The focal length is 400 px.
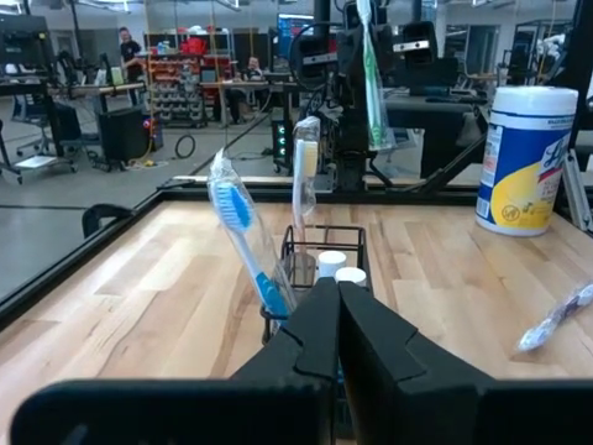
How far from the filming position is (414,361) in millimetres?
63

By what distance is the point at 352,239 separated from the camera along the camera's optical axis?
558 millimetres

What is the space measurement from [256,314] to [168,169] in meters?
3.149

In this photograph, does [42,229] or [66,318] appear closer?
[66,318]

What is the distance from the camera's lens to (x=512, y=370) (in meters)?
0.329

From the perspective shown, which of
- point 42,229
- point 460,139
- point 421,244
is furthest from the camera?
point 42,229

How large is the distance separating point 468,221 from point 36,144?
3886 millimetres

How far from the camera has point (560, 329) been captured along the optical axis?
0.376 metres

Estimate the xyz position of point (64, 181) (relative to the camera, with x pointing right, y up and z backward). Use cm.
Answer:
(-180.2, 32.2, -311.2)

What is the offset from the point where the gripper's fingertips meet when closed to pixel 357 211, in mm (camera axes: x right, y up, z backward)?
(89, 37, -545)

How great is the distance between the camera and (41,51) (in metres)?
3.115

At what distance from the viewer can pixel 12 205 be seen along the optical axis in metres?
2.663

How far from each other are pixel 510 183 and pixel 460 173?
0.195 meters

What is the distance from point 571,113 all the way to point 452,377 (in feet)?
1.955

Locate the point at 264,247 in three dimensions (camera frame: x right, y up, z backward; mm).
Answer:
(-21, -17, -264)

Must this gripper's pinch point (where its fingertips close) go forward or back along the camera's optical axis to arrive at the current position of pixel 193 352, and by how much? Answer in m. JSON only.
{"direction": "forward", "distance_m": 0.236}

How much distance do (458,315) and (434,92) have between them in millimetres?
852

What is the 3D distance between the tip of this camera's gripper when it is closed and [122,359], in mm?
293

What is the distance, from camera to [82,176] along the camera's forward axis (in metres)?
3.234

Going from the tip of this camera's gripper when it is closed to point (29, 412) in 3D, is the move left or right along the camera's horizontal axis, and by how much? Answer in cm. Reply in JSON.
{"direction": "left", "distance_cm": 3.5}

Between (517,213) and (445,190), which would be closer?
(517,213)

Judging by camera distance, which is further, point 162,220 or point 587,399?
point 162,220

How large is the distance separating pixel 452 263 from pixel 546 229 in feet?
0.664

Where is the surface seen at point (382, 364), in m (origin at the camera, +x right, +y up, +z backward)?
(0.014, -0.023, -0.064)

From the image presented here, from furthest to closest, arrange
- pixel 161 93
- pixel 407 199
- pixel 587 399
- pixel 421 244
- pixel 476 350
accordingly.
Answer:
1. pixel 161 93
2. pixel 407 199
3. pixel 421 244
4. pixel 476 350
5. pixel 587 399

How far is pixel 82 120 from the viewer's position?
3539 millimetres

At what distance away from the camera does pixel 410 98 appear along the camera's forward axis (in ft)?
3.439
